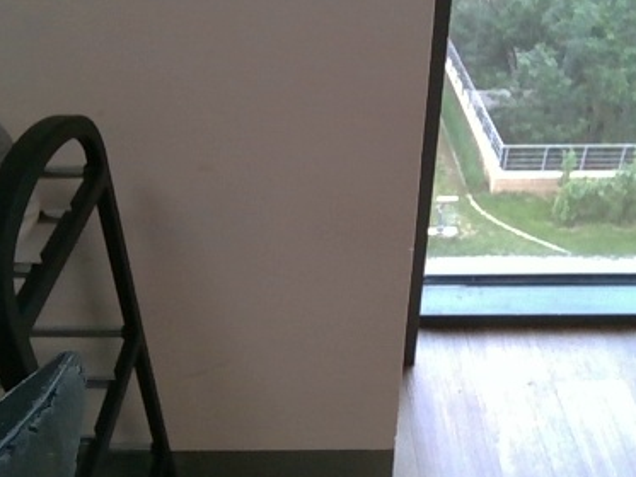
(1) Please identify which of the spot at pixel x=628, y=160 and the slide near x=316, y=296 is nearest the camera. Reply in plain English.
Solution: I can't see the slide here.
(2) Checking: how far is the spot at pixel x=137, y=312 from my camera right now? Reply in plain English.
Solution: The z-distance from the camera to the spot at pixel x=137, y=312 is 23.5 inches.
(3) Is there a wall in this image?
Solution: Yes
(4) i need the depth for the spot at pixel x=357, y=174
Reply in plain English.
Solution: The spot at pixel x=357, y=174 appears at a camera distance of 22.8 inches.
